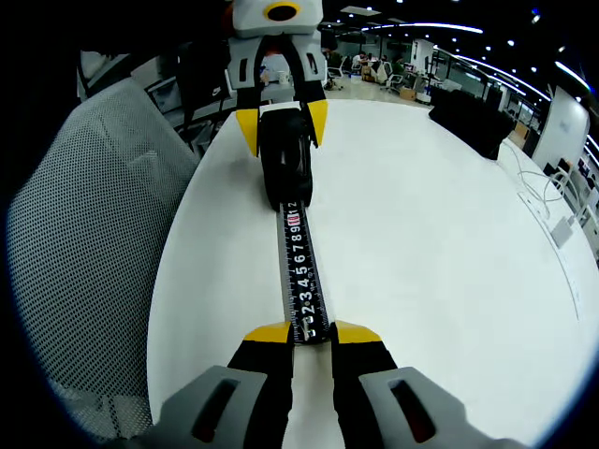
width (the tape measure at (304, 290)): 2.3 centimetres
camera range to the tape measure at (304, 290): 12.9 centimetres
